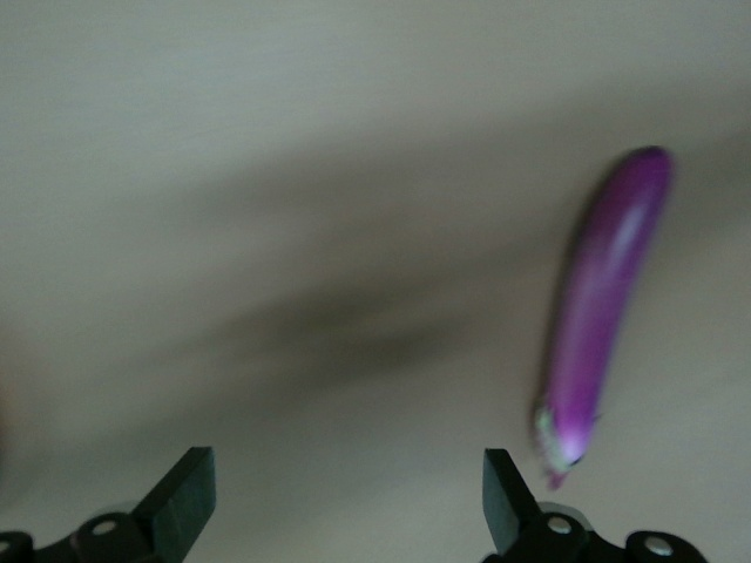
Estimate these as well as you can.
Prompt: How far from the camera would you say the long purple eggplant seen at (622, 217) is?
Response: It's about 26.1cm away.

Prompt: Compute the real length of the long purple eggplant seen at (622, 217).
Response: It measures roughly 23.0cm.

